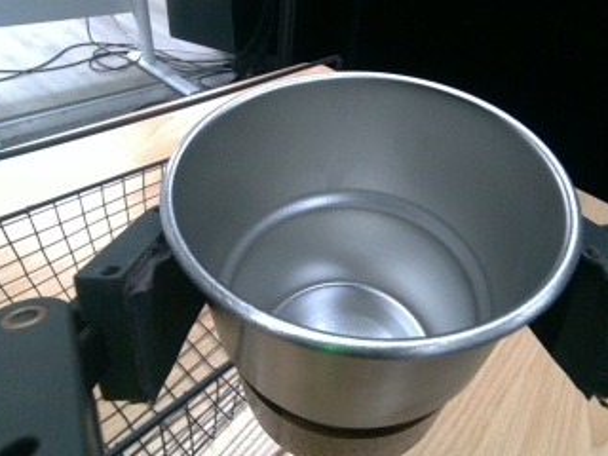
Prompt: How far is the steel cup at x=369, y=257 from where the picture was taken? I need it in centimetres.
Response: Looks like 13.4 cm.

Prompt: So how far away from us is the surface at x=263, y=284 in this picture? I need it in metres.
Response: The camera is 0.125 m from the surface at x=263, y=284.

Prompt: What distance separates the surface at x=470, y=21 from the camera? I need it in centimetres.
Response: The camera is 108.6 cm from the surface at x=470, y=21.

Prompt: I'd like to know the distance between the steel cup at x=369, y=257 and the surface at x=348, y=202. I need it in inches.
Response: 0.8 in or so.

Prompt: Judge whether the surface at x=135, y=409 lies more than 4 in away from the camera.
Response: yes

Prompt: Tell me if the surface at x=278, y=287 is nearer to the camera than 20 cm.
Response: yes

